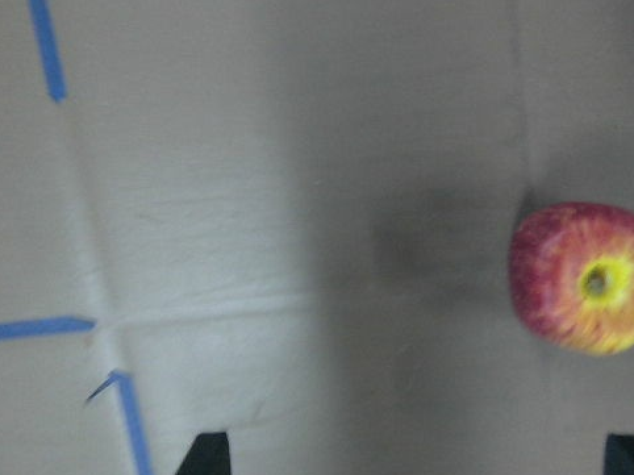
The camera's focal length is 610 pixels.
Input: Estimate the camera's range to the spot at <274, 28>. Measure in meters.
Output: The estimated depth of the spot at <274, 28> from the camera is 0.307 metres.
Input: Find the distance between the spot at <426, 291> and the camera. Measure in meters.
Output: Relative to the camera, the spot at <426, 291> sits at a depth of 0.320 metres.
Input: the spot at <424, 84> further than 0.73 metres from cam
Output: No
